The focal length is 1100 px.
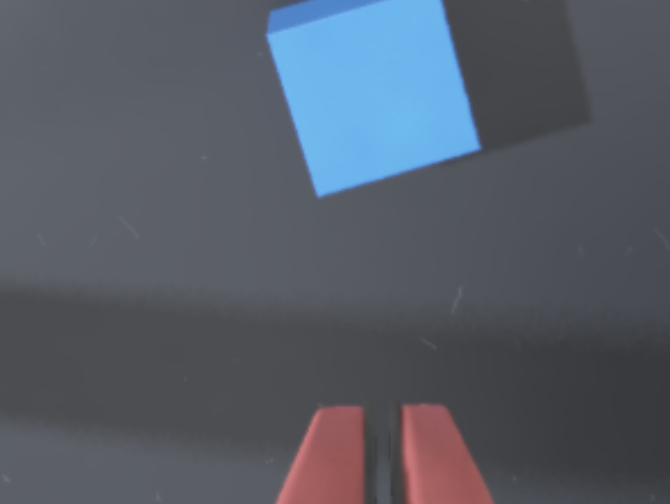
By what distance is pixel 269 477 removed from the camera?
43.0 centimetres

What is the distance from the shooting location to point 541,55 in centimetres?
37.7

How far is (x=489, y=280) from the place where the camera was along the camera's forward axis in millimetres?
405

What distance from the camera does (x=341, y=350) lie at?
1.354 ft

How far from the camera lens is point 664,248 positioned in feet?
1.325

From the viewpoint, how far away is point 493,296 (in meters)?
0.408

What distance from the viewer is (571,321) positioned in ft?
1.353

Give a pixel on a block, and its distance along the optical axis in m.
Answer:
(373,80), 0.325 m

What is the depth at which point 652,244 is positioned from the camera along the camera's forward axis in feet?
1.322
